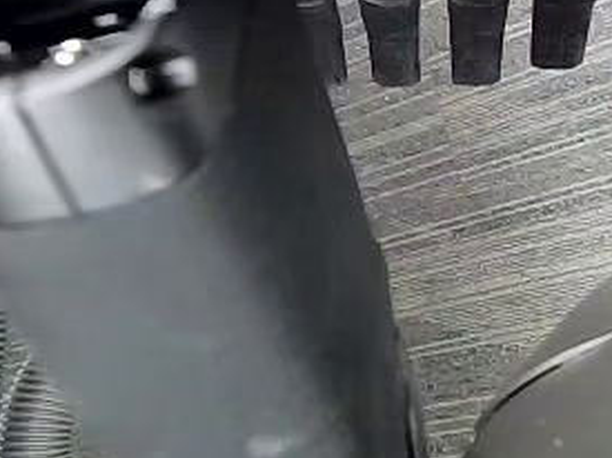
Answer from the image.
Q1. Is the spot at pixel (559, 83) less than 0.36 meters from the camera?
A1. No.

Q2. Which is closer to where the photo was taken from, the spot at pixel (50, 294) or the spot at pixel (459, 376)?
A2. spot at pixel (50, 294)

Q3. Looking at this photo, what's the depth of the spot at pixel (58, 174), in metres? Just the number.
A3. 0.051

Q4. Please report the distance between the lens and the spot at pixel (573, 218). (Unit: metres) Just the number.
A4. 0.592

